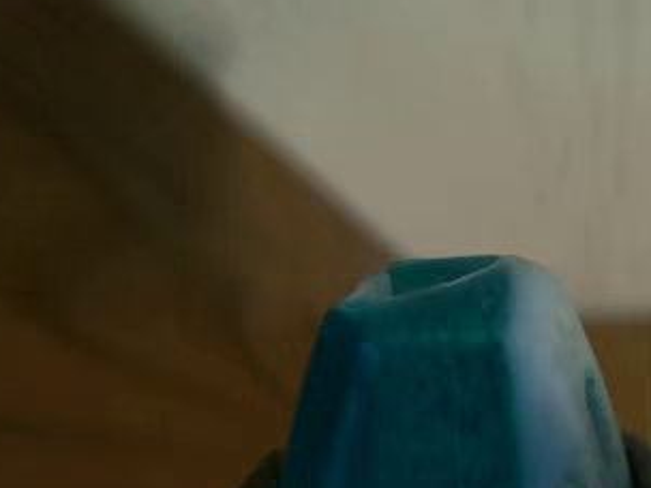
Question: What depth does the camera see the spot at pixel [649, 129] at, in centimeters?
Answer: Somewhere near 27.3 centimetres.

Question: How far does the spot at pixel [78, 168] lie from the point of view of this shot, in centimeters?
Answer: Its depth is about 21.7 centimetres.

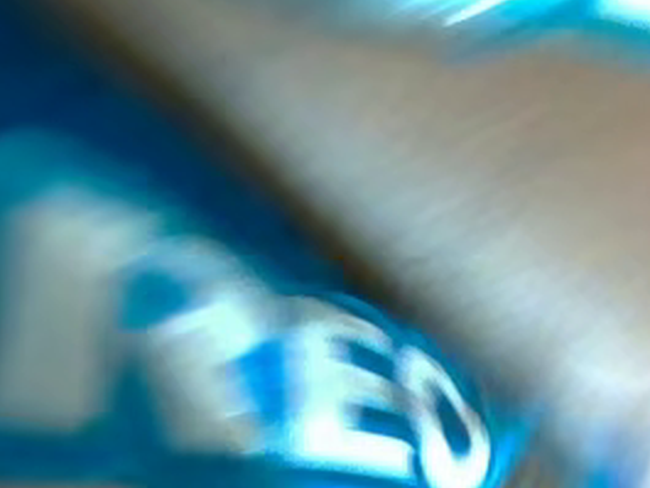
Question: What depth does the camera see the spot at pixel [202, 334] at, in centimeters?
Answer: Somewhere near 10.6 centimetres.

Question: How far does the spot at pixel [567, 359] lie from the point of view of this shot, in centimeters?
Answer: Its depth is about 15.5 centimetres.

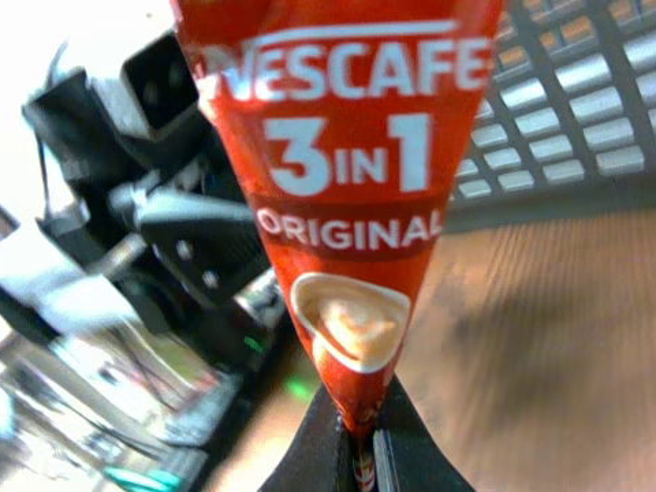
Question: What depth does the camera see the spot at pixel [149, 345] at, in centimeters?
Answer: Somewhere near 39.5 centimetres.

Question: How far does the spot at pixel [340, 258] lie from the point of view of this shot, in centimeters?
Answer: Its depth is about 6.2 centimetres.

